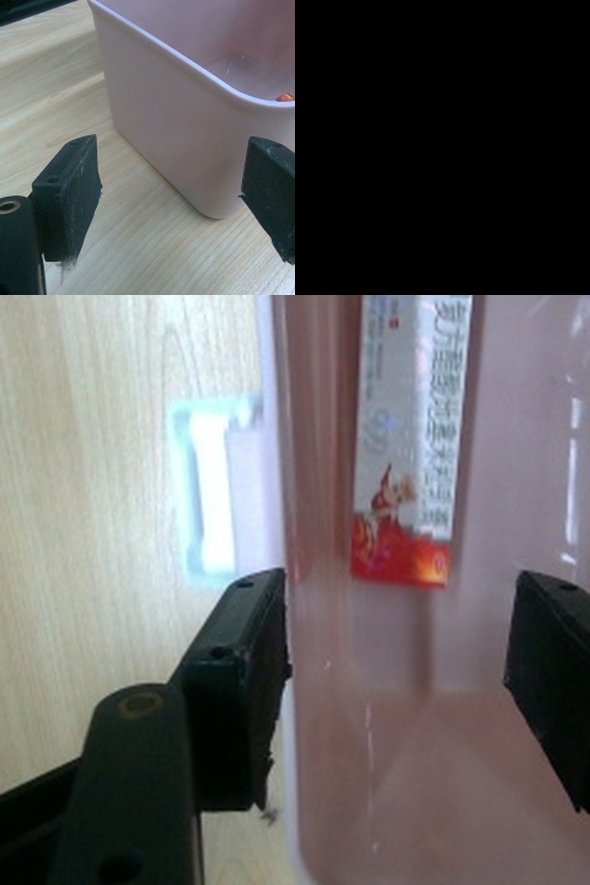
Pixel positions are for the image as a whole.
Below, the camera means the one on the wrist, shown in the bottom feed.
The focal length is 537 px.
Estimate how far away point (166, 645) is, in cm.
25.6
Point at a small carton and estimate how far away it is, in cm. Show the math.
Location: (404, 443)
Edges: (357, 436), (458, 442)
Apparent span = sqrt((458 - 357)^2 + (442 - 436)^2) = 101 px
Actual span ≈ 3.9 cm
Distance from the camera = focal length * actual span / apparent span = 537 * 3.9 / 101 = 20.7 cm
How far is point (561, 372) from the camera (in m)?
0.216
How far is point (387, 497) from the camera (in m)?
0.215
